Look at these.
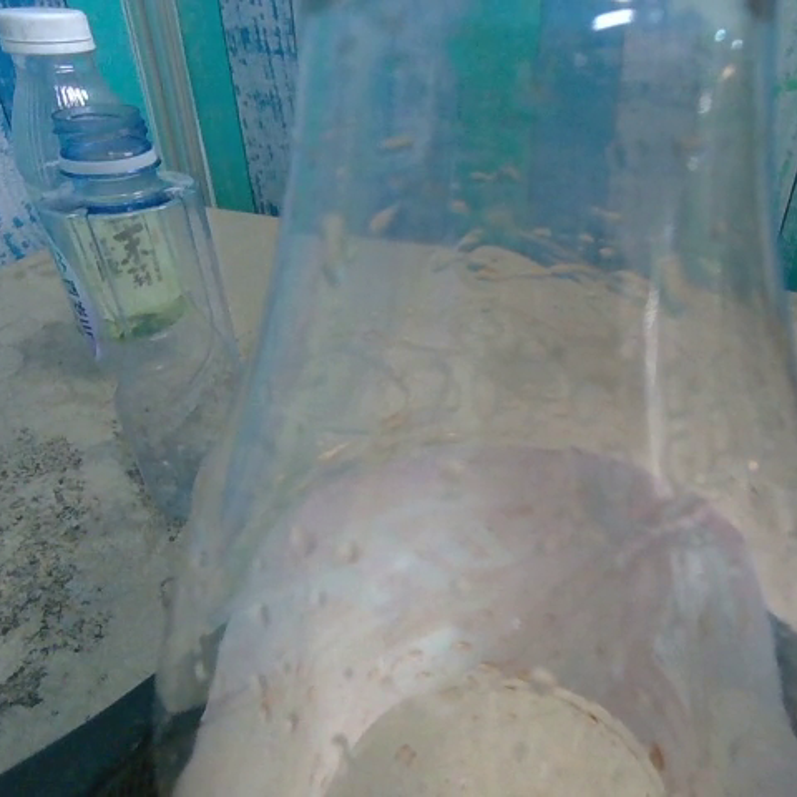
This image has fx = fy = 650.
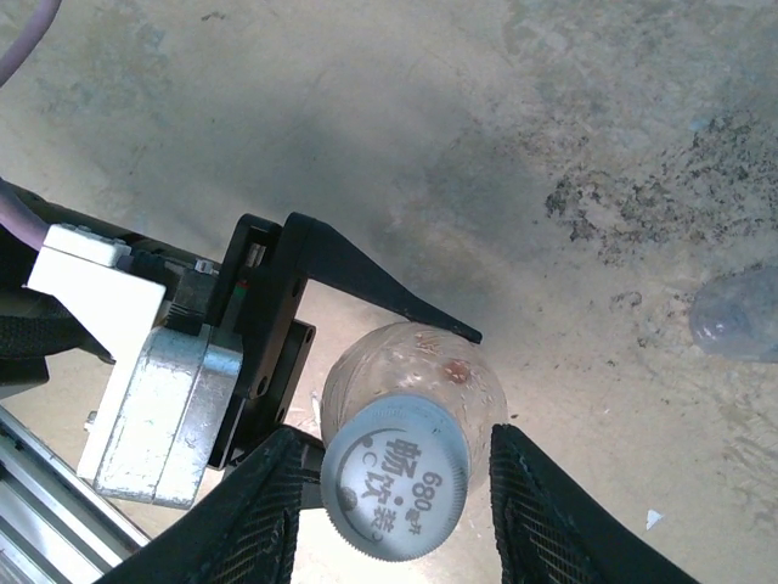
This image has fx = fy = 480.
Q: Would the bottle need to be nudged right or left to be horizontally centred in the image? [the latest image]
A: left
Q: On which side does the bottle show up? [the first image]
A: left
